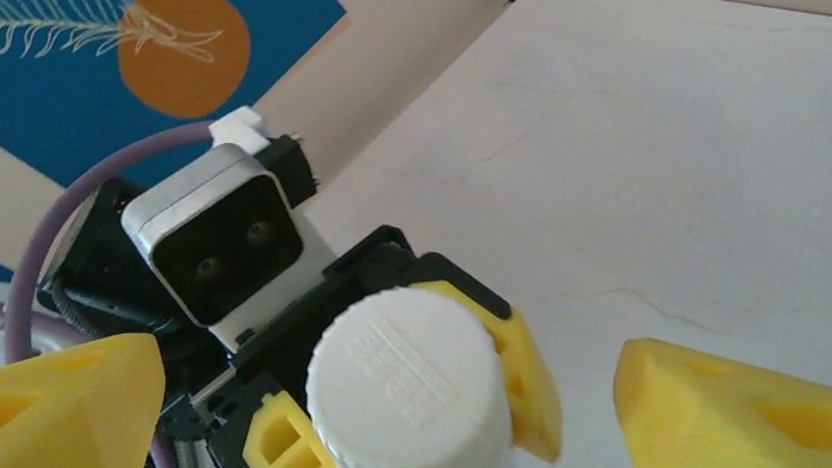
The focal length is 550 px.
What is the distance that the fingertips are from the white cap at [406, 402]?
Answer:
0.7 in
